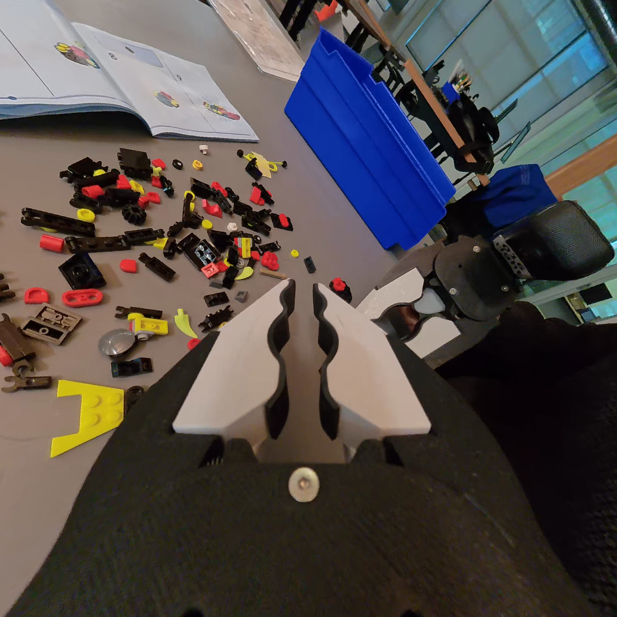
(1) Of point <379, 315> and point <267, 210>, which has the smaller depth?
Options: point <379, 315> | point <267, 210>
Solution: point <379, 315>
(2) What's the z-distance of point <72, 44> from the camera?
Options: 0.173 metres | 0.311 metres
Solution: 0.173 metres
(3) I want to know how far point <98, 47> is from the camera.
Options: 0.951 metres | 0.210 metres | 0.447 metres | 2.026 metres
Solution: 0.210 metres
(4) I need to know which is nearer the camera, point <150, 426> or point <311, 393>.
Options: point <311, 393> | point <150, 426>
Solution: point <150, 426>
